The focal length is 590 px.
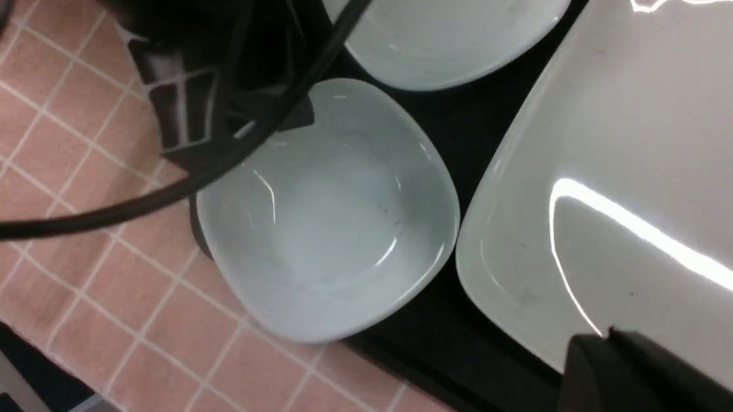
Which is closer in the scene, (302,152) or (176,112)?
(176,112)

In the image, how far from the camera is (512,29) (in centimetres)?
31.5

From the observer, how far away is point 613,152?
0.31 metres

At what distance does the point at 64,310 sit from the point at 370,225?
190 mm

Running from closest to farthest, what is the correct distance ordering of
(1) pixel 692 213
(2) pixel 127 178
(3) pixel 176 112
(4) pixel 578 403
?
(4) pixel 578 403, (3) pixel 176 112, (1) pixel 692 213, (2) pixel 127 178

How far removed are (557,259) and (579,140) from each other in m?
0.07

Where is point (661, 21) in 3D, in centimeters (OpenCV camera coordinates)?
(15.6, -9.8, 31.3)

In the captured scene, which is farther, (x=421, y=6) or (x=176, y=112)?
(x=421, y=6)

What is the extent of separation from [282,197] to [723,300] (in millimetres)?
235

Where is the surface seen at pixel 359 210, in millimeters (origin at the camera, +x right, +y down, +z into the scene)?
(-4, 2, 330)

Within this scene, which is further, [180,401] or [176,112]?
[180,401]

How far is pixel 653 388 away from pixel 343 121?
254 mm

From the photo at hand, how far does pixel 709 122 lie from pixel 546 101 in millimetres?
82

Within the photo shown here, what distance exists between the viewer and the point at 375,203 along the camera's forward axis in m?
0.33

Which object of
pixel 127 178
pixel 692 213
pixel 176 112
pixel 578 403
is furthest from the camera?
pixel 127 178

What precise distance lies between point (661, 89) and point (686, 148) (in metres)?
0.03

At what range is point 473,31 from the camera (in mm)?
331

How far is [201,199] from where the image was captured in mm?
327

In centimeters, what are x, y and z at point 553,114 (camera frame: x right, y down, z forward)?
(10.0, -4.9, 31.7)

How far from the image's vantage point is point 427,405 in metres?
0.31

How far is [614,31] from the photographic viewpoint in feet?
1.04

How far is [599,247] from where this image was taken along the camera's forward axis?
0.30 meters

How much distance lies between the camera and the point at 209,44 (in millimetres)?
221
